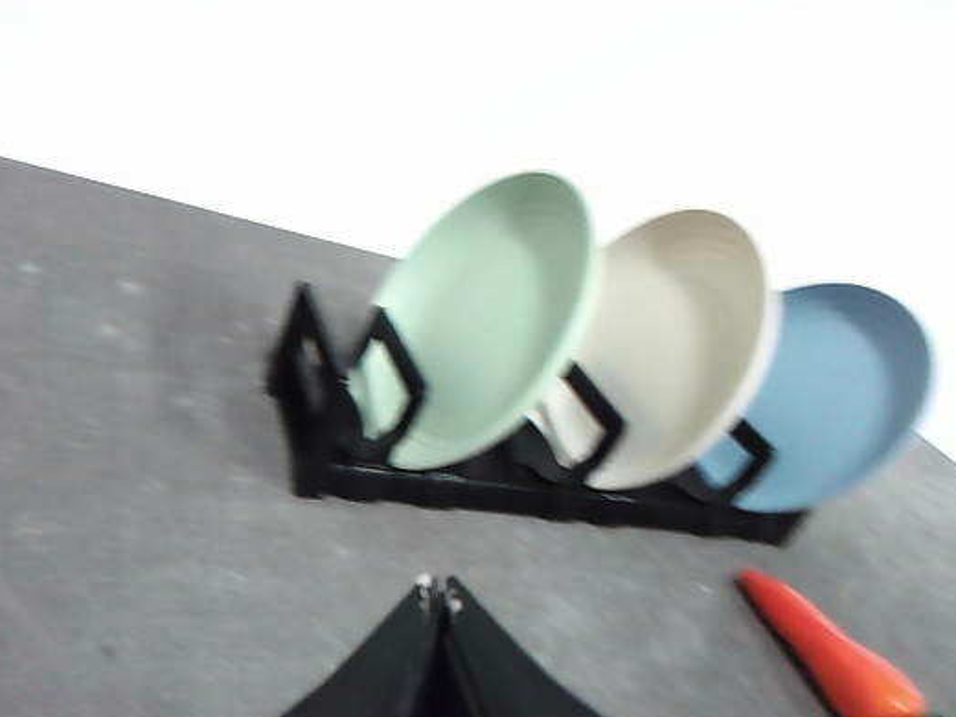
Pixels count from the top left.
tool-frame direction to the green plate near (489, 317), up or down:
down
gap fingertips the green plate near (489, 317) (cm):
42.1
